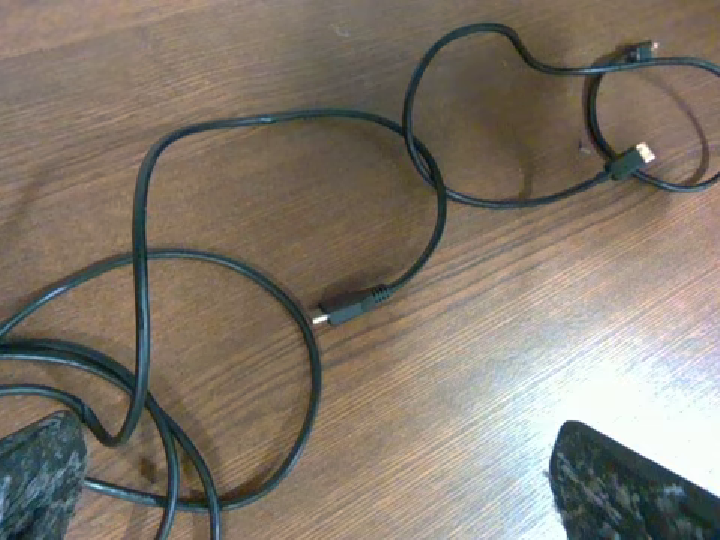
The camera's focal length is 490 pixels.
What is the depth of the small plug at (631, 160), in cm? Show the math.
Real span ≈ 3.3 cm
Edge pixels: (611, 174), (649, 149)
Span in the image = √((649 − 611)² + (174 − 149)²) = 45 px
Distance from the camera = focal length × real span ÷ span in the image = 490 × 3.3 ÷ 45 = 35.9 cm
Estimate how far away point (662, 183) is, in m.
0.39
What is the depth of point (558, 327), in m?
0.34
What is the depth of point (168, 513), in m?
0.25
